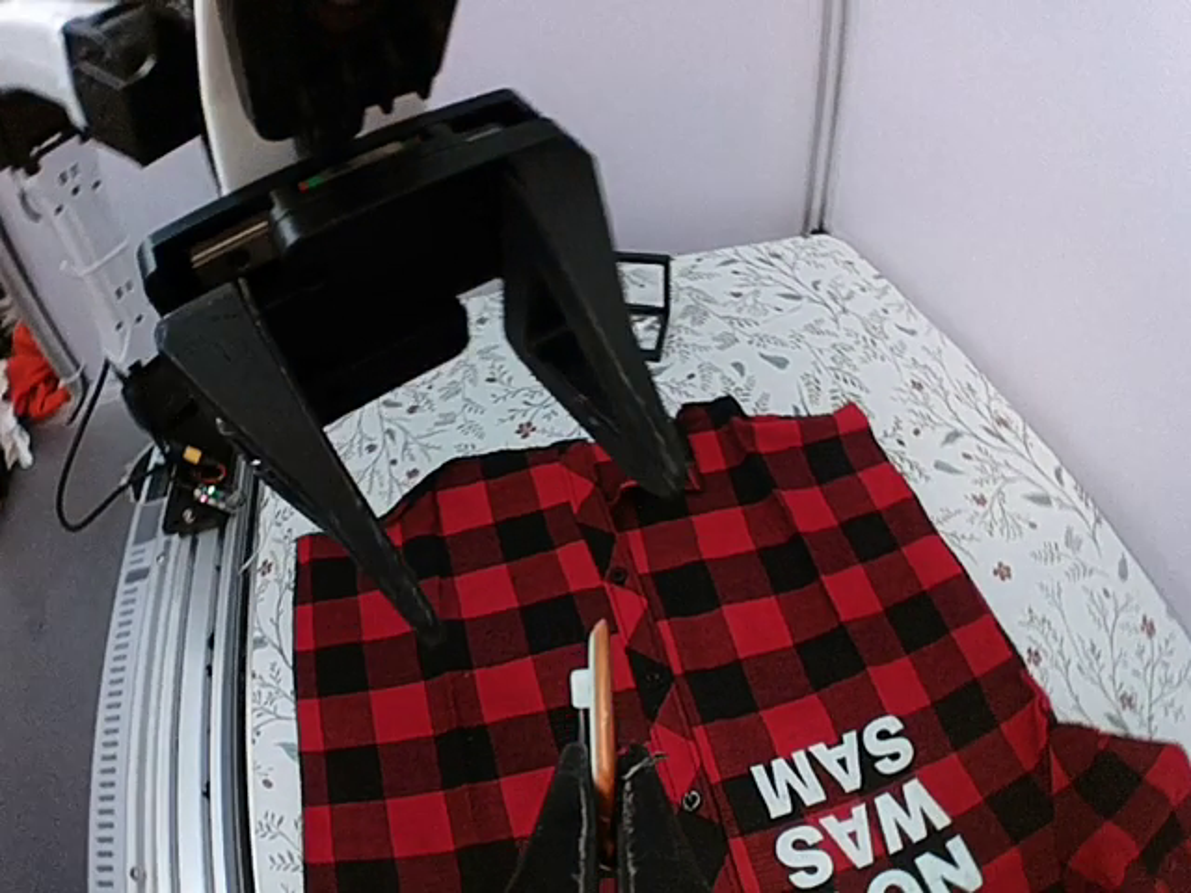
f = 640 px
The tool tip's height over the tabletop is 11.1 in.
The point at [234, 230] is 13.2 in above the tabletop.
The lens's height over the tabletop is 15.2 in.
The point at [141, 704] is 0.0 in above the tabletop.
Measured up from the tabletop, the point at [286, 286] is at 12.6 in.
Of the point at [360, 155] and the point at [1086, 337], the point at [360, 155] is higher.
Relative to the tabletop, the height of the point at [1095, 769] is 1.1 in.
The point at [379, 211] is 13.1 in above the tabletop.
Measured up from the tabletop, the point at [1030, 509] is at 0.0 in.
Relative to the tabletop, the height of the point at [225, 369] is 12.6 in.
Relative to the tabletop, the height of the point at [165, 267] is 13.2 in.
